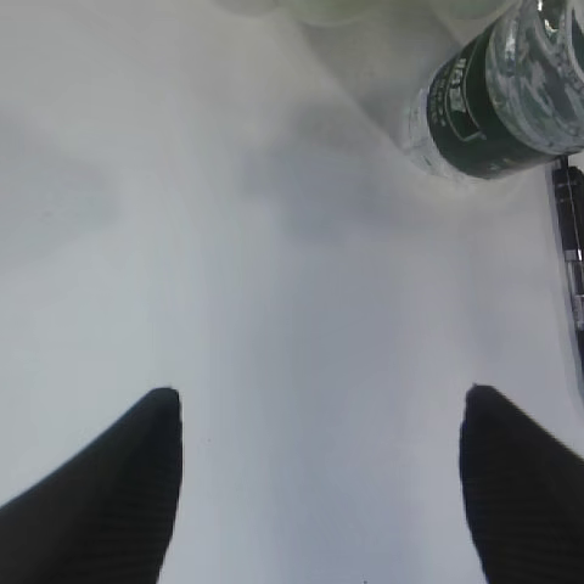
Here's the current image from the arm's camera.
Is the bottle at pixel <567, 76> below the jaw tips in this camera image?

no

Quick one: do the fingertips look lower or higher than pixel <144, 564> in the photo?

higher

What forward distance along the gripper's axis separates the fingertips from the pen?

approx. 8.0 inches

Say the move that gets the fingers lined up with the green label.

2.4 inches to the right / 1.5 inches up

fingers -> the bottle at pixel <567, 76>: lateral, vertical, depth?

3.0 inches to the right / 2.5 inches up / 3.7 inches forward

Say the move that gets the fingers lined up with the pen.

5.0 inches to the right / 0.2 inches up

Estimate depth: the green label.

approx. 9.5 inches

